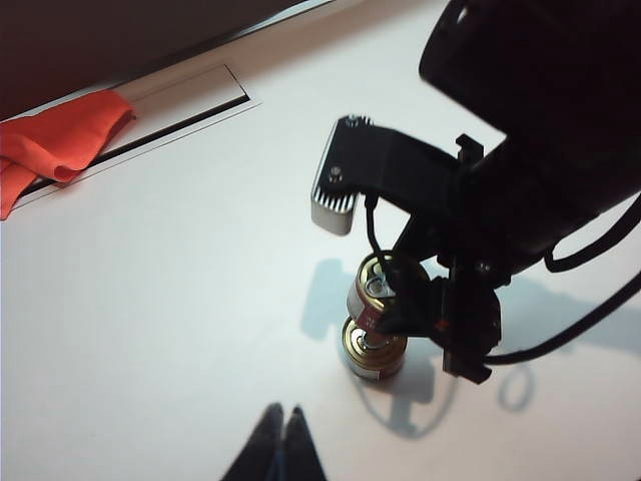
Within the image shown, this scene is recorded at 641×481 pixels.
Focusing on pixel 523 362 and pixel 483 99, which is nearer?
pixel 483 99

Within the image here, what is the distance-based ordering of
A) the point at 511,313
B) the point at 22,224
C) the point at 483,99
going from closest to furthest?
the point at 483,99 → the point at 511,313 → the point at 22,224

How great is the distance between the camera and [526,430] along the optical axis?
35.9cm

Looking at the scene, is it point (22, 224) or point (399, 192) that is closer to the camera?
point (399, 192)

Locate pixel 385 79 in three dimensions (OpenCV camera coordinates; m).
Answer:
(0.076, -0.219, 0.615)

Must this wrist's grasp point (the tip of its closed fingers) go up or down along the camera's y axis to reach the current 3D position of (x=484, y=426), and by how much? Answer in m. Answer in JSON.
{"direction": "down", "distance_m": 0.109}

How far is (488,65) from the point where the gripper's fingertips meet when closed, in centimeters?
14.4

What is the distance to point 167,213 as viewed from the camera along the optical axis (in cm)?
52.1

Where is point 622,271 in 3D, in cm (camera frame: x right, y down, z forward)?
(27.4, 2.7, 42.6)

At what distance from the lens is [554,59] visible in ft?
0.520

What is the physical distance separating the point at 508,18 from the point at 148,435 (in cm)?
39.5

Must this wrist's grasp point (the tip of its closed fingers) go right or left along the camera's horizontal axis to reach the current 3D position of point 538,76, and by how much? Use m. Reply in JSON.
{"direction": "right", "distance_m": 0.084}

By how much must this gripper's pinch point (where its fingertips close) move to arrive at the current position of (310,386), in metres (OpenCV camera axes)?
(-0.006, 0.088, 0.300)

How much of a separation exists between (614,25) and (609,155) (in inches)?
1.96

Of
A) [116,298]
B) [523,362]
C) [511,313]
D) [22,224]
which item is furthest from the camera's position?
[22,224]

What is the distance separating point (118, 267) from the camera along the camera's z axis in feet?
1.597

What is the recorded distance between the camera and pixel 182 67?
0.677 meters

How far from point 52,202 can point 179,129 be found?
0.177m

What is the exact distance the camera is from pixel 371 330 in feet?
1.036

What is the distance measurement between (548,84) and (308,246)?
33.4 centimetres

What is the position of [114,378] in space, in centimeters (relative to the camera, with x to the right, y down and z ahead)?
(-19.6, 12.5, 41.7)

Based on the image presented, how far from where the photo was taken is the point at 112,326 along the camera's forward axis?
1.470 feet

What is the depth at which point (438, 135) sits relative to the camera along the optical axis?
54.7 cm

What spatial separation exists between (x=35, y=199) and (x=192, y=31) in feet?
1.021

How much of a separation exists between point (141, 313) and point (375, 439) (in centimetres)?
25.5

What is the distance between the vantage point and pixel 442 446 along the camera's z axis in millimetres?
358

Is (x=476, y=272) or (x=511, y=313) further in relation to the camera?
(x=511, y=313)
